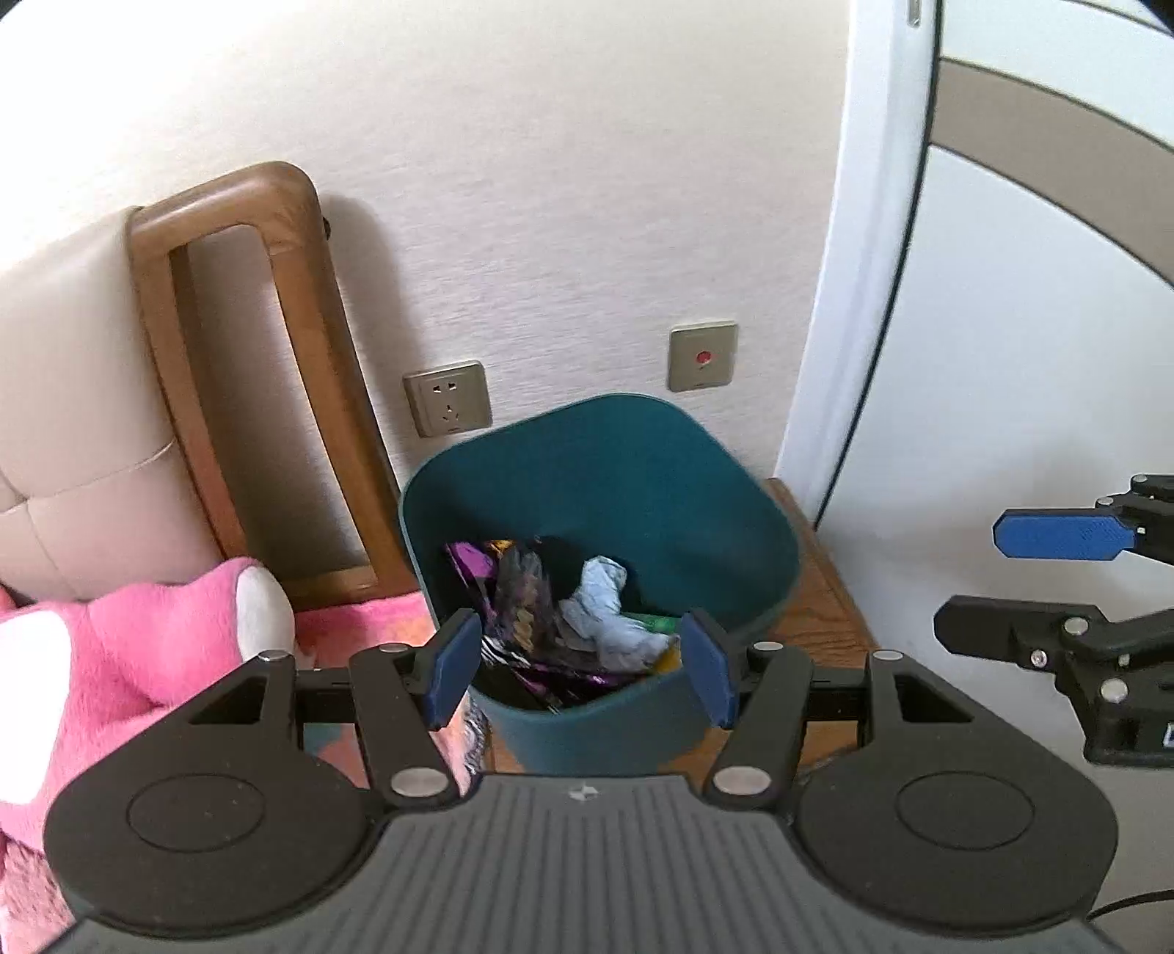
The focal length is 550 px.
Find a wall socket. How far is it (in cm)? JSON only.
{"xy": [448, 398], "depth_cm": 58.5}
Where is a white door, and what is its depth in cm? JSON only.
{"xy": [1028, 368], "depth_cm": 34.0}
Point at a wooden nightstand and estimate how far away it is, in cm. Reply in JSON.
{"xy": [822, 588], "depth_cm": 62.0}
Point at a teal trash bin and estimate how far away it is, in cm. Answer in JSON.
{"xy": [661, 470], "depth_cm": 42.4}
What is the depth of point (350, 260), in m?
0.457
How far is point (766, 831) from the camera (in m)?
0.048
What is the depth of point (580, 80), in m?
0.380
